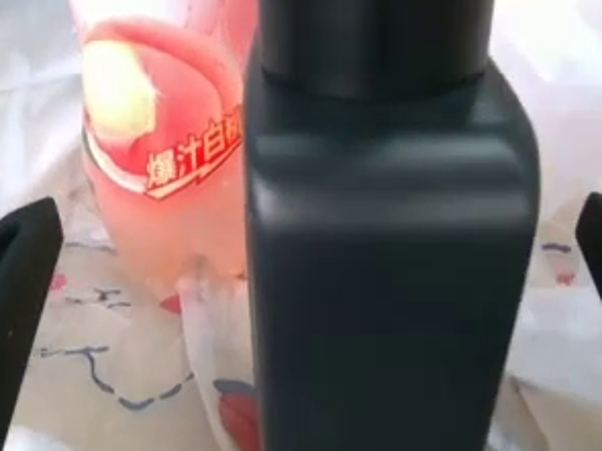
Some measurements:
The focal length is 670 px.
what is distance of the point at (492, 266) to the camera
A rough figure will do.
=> 83 mm.
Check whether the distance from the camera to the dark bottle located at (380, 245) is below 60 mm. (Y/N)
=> N.
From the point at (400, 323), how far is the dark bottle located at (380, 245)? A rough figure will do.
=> 13 mm.
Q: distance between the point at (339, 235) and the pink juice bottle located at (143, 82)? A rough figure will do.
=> 98 mm.
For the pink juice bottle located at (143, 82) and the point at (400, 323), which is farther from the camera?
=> The pink juice bottle located at (143, 82).
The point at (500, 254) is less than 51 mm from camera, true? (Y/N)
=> N.
